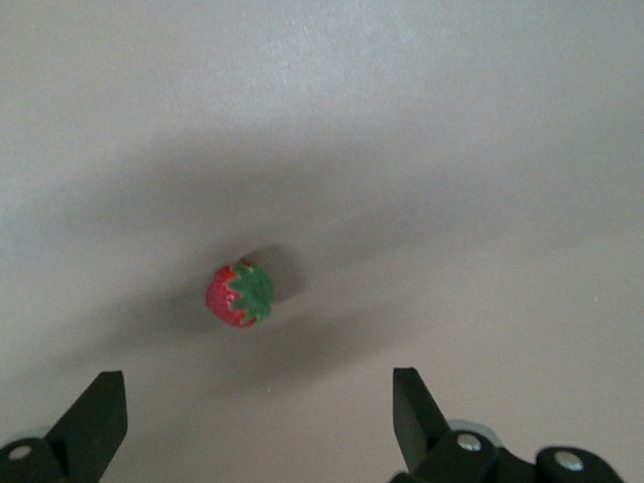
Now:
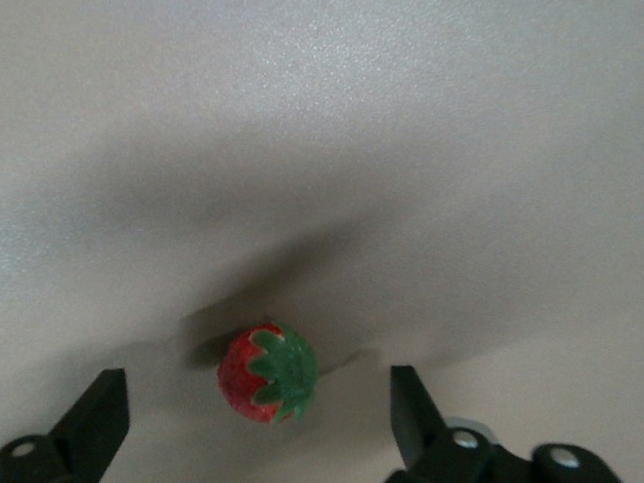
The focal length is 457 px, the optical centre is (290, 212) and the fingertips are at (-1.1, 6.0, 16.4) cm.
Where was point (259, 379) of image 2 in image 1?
[235, 295]
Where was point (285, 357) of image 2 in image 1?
[252, 281]
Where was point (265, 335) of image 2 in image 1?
[240, 266]
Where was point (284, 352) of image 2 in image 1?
[252, 278]
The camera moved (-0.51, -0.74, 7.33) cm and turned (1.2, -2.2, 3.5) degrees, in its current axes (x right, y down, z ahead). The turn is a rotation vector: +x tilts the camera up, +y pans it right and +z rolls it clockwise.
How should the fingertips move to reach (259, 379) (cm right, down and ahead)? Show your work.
In image 1: (235, 295)
Lens distortion: small
With the camera's turn undone = (235, 295) rotated by (-1.2, 2.2, -3.5) degrees = (258, 307)
Shift in y = 307 - 379 = -72 px
Pixels from centre = 307 - 212 = 95 px
Depth = (focal length · move down - pixels from centre · move ahead) / shift = (457 · (-0.74) - 95 · 7.33) / (-72) = (-338.18 - 696.35) / (-72) = -1034.53 / (-72) = 14.4 cm
Right of the camera = (x - centre x) · depth / focal length = (259 - 290) · 14.4 / 457 = -1.0 cm
Down from the camera = (y - centre y) · depth / focal length = (379 - 212) · 14.4 / 457 = 5.3 cm
Offset = (right, down, depth) - fingertips = (-1.0, 5.3, 14.4) - (-1.1, 6.0, 16.4) = (0.1, -0.7, -2.0) cm
If I closed now, would that point be between the fingertips? yes
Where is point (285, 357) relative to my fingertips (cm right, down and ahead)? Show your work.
In image 1: (252, 281)
Lens distortion: small
With the camera's turn undone = (252, 281) rotated by (-1.2, 2.2, -3.5) degrees = (274, 292)
Shift in y = 292 - 357 = -65 px
Pixels from centre = 292 - 212 = 80 px
Depth = (focal length · move down - pixels from centre · move ahead) / shift = (457 · (-0.74) - 80 · 7.33) / (-65) = (-338.18 - 586.4) / (-65) = -924.58 / (-65) = 14.2 cm
Right of the camera = (x - centre x) · depth / focal length = (285 - 290) · 14.2 / 457 = -0.2 cm
Down from the camera = (y - centre y) · depth / focal length = (357 - 212) · 14.2 / 457 = 4.5 cm
Offset = (right, down, depth) - fingertips = (-0.2, 4.5, 14.2) - (-1.1, 6.0, 16.4) = (0.9, -1.5, -2.2) cm
If I closed now, would that point be between the fingertips? maybe
